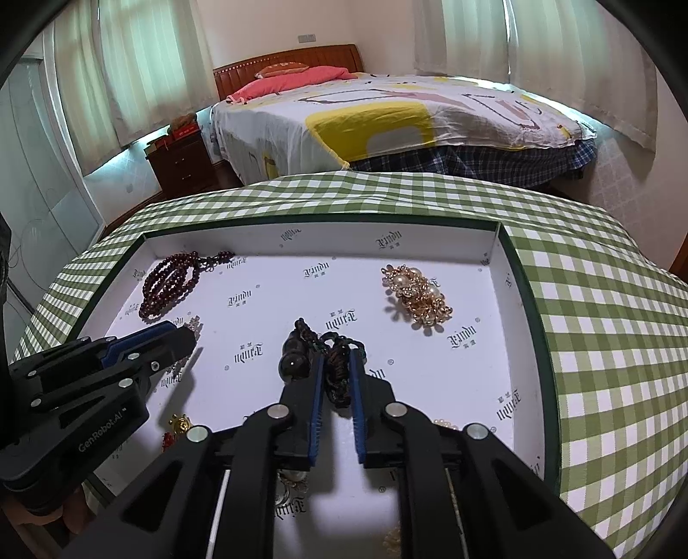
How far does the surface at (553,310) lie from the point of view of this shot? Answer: 0.134 m
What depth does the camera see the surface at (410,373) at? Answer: 0.127 m
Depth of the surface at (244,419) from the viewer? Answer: 0.122 m
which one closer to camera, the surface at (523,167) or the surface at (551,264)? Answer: the surface at (551,264)
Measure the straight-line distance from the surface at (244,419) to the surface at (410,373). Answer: 0.090 m
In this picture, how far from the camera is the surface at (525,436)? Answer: 0.082 m
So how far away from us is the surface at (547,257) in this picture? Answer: 0.157 m
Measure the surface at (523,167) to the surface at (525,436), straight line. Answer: 0.763 m
